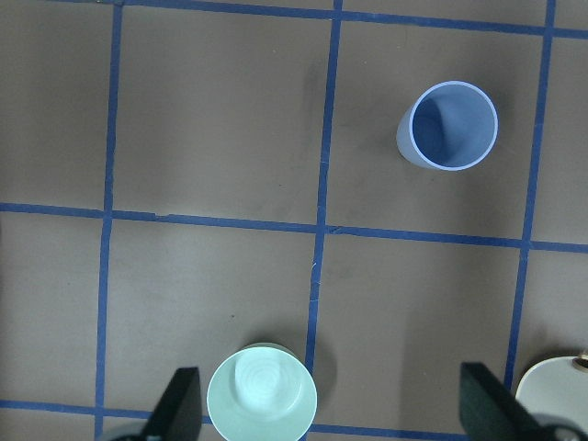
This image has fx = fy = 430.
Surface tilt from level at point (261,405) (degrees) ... 5
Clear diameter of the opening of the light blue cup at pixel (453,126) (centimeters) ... 7.2
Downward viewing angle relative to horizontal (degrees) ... 85
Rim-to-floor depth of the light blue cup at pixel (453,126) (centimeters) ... 10.3
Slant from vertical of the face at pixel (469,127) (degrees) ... 6
